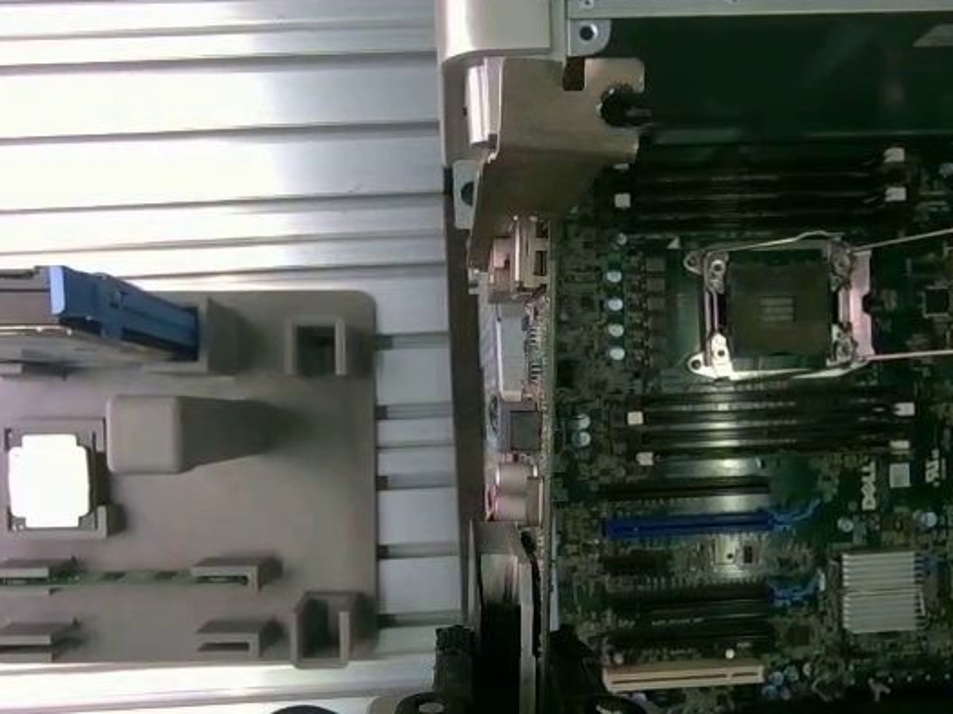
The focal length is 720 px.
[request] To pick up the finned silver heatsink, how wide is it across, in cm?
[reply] 4.4
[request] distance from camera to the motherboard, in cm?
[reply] 39.2
